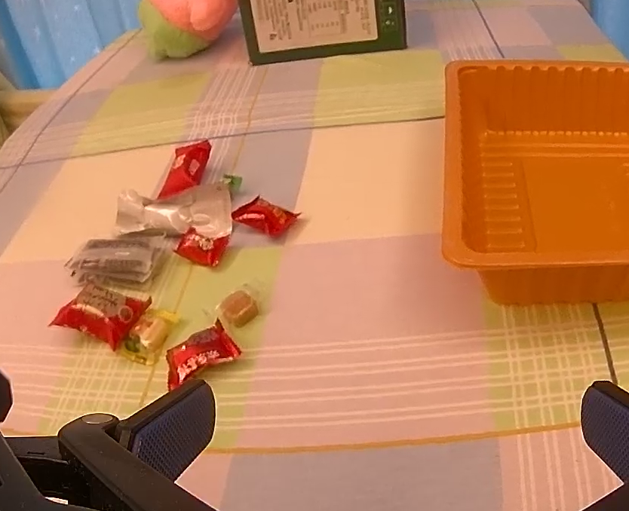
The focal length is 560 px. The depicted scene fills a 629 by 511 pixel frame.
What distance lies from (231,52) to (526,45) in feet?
1.330

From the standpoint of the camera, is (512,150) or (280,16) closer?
(512,150)

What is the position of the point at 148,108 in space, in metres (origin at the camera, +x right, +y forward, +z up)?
(-0.211, 0.674, 0.182)

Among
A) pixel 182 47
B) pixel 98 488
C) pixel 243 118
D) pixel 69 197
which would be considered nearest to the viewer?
pixel 98 488

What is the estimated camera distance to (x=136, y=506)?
67 mm

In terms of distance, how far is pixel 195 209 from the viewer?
0.463 metres

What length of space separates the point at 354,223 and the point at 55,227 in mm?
300

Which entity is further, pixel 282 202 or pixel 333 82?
pixel 333 82

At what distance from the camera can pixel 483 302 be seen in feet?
1.194

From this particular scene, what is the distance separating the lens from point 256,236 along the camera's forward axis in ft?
1.500

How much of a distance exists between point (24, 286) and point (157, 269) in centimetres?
13.8

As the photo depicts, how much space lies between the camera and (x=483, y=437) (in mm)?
292

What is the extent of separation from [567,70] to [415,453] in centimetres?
37.3

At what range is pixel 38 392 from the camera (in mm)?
370

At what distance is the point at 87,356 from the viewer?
389 millimetres

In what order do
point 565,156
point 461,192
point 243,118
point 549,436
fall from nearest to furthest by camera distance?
point 549,436, point 461,192, point 565,156, point 243,118

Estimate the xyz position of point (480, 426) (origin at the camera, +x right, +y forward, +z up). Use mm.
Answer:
(91, 297, -97)

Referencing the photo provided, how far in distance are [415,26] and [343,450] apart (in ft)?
2.058

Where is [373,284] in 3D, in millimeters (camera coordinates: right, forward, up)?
(41, 396, -20)

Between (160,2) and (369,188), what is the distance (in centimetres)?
47.9

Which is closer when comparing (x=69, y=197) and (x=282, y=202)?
(x=282, y=202)

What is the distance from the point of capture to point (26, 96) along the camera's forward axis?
136.0 centimetres

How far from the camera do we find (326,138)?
1.805 feet
